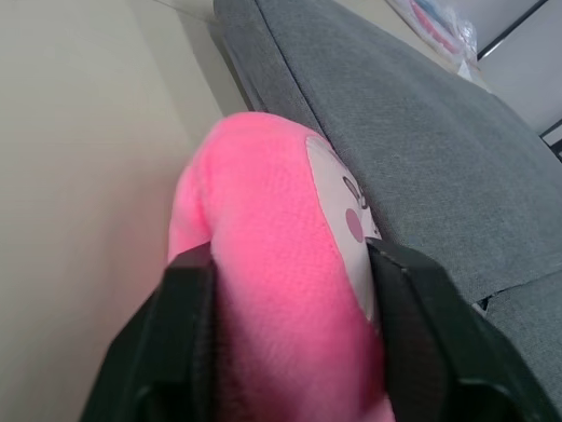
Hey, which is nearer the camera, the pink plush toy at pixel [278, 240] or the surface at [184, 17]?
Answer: The pink plush toy at pixel [278, 240]
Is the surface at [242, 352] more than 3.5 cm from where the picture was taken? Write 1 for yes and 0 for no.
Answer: 1
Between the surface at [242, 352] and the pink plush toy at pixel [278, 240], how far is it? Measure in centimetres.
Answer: 2.1 cm
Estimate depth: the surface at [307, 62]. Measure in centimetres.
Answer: 18.2 cm
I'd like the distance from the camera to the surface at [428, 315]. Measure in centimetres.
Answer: 6.3 cm
